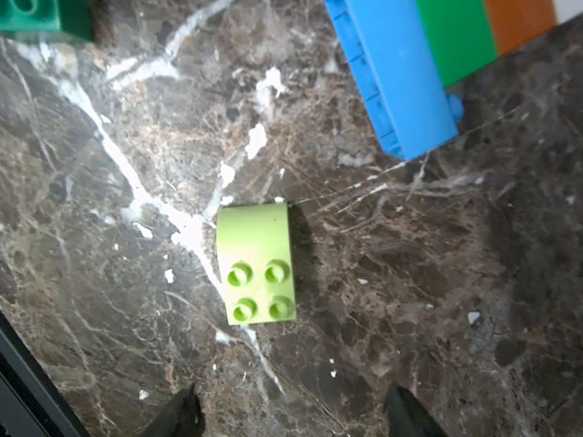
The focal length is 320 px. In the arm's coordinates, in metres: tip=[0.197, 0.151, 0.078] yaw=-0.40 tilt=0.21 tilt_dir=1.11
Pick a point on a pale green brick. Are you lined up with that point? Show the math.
Pale green brick: at (257, 267)
Spot straight below the gripper: (290, 312)
Gap right in the picture ≈ -0.014 m
Gap up in the picture ≈ 0.020 m
Picture right, in the arm's axes = (cos(yaw), sin(yaw)) = (cos(-0.40), sin(-0.40)) = (0.921, -0.389)
Picture up, in the arm's axes = (-sin(yaw), cos(yaw)) = (0.389, 0.921)
Move = gap right × picture right + gap up × picture up = -0.014 × (0.921, -0.389) + 0.020 × (0.389, 0.921) = (-0.005, 0.024) m
New position = tip + move = (0.197, 0.151) + (-0.005, 0.024) = (0.192, 0.175) m
Length of the move = √((-0.005)² + 0.024²) = 0.025 m
Lined up (within 0.02 m)? 0.025 ≥ 0.02, so no
